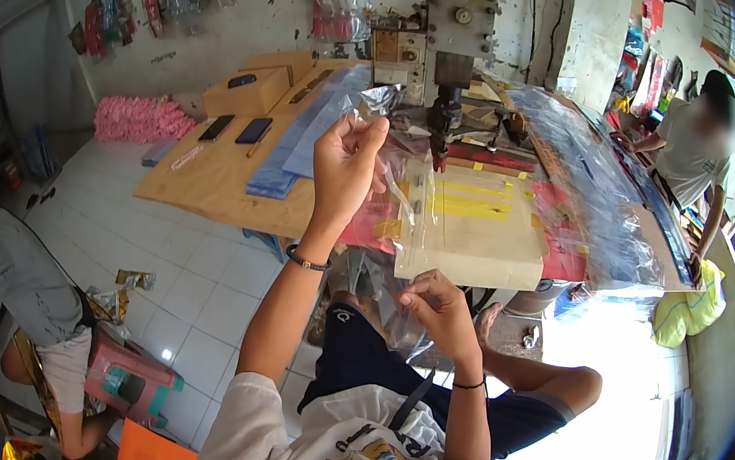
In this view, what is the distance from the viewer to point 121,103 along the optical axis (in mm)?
2100

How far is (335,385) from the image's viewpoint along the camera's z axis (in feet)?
1.75

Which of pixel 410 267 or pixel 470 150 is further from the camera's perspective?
pixel 470 150

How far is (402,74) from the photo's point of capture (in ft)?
2.33

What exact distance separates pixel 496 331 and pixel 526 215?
89.9 centimetres

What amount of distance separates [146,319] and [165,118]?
6.840 feet

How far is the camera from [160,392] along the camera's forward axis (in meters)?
0.84

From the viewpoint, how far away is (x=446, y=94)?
50.8cm

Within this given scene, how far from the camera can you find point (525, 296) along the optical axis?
105.7cm

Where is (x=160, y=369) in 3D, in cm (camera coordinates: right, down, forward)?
(-88.2, 62.5, 87.9)

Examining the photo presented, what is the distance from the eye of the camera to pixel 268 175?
636 mm

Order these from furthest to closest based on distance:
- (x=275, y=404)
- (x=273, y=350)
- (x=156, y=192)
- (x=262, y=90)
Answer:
(x=262, y=90) → (x=156, y=192) → (x=273, y=350) → (x=275, y=404)

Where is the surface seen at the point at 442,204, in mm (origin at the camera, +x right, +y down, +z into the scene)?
(164, -54, 602)

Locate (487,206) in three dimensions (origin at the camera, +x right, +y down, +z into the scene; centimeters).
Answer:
(27.0, -5.1, 60.0)

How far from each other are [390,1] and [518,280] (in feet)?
5.59

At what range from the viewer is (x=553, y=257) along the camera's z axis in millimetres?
510

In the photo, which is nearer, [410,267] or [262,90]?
[410,267]

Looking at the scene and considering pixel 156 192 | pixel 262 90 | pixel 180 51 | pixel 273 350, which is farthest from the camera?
pixel 180 51

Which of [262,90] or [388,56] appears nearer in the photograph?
[388,56]

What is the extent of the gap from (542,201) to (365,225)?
0.45m

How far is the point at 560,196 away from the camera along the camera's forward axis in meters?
0.62

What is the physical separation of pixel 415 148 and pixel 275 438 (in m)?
0.37

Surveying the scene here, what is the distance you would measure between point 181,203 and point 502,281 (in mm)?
742
